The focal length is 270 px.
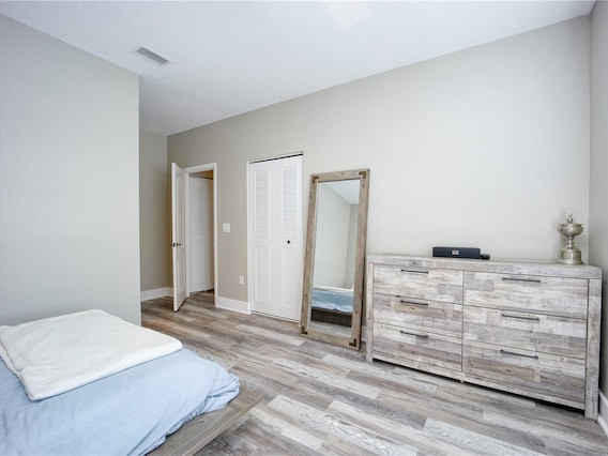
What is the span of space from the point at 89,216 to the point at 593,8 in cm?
432

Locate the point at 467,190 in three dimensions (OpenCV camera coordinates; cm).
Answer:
(143, -33, 232)

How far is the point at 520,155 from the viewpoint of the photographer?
83.3 inches

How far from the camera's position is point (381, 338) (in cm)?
235

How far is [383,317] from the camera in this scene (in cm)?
234

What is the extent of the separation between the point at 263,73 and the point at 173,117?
1.87 metres

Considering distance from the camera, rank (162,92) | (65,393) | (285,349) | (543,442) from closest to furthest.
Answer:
(65,393) < (543,442) < (285,349) < (162,92)

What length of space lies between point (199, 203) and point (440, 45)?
423cm

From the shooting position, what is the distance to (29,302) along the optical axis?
7.43 ft

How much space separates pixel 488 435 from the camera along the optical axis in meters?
1.52

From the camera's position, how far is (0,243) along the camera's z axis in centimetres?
214

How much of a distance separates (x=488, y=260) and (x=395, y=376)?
1193 millimetres

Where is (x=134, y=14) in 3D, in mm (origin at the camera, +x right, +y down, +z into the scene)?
(-1252, -1585, 2086)

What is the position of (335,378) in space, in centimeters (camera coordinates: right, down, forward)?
(26, 119, 215)

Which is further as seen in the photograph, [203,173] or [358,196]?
[203,173]

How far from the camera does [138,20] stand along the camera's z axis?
2.16m

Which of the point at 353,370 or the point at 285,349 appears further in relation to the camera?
the point at 285,349

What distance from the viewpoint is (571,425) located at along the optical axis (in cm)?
157

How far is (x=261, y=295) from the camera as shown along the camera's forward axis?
374 cm

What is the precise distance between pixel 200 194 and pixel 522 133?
4.67 meters

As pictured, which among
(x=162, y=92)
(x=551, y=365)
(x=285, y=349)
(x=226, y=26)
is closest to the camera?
(x=551, y=365)

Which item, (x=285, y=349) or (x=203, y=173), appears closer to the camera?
(x=285, y=349)

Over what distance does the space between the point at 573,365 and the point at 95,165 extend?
407 cm
